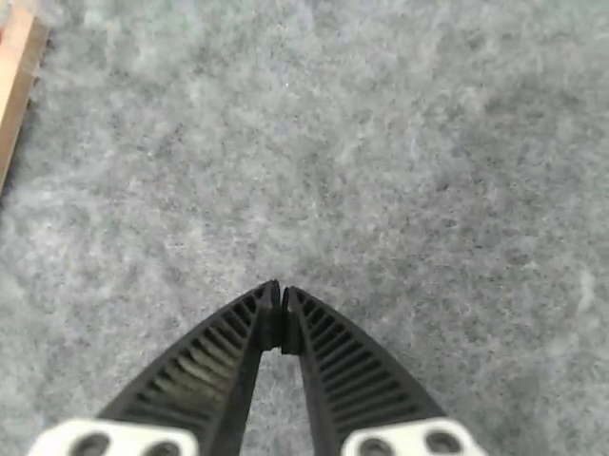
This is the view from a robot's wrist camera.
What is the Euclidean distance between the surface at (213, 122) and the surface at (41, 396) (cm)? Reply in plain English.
Close to 10.5 centimeters.
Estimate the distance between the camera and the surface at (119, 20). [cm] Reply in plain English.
The camera is 15.7 centimeters from the surface at (119, 20).
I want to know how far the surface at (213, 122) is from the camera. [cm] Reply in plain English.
Depth: 15.1 centimeters.
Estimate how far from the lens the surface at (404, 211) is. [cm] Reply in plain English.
I'd estimate 14.6 centimeters.
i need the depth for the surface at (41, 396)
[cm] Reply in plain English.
Close to 13.6 centimeters.
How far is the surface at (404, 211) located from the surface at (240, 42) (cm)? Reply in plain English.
It comes to 8.5 centimeters.
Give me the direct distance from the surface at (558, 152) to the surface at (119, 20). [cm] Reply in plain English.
16.4 centimeters
